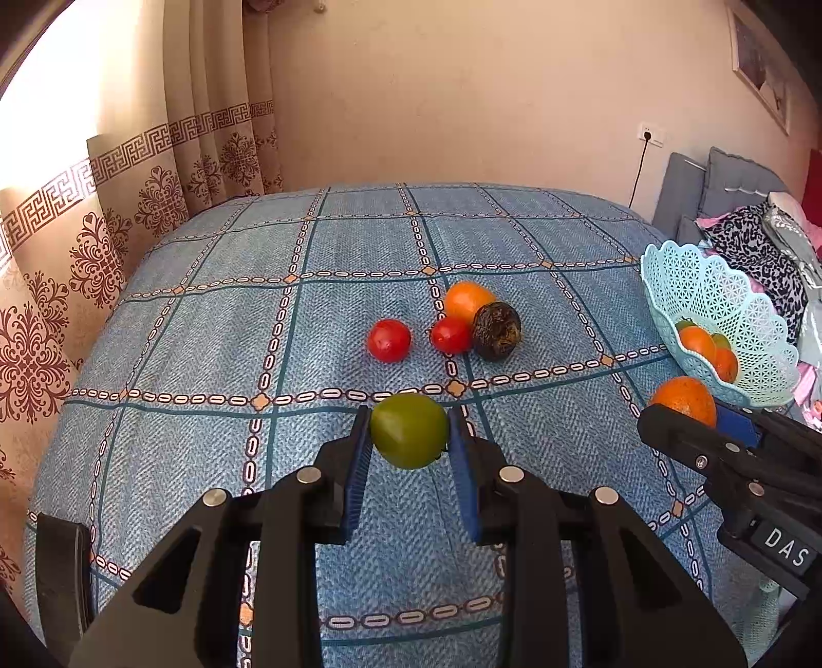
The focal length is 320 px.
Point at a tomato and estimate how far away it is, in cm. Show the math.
Pixel: (389, 337)
Edge pixels: (382, 361), (396, 319)
Size in pixels = sqrt((396 - 382)^2 + (361 - 319)^2) = 44 px
Real size: about 2.9 cm
Depth = focal length * real size / size in pixels = 320 * 2.9 / 44 = 21.1 cm
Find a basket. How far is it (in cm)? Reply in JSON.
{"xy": [672, 286], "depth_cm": 25.6}
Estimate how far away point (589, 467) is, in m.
0.155
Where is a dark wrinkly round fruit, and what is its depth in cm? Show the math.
Pixel: (498, 328)
Edge pixels: (496, 301), (496, 360)
Size in pixels = 360 - 301 = 59 px
Real size: about 3.9 cm
Depth = focal length * real size / size in pixels = 320 * 3.9 / 59 = 21.2 cm
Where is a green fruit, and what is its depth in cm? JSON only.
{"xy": [409, 425], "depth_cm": 10.7}
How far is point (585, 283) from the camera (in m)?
0.286
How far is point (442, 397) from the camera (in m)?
0.194
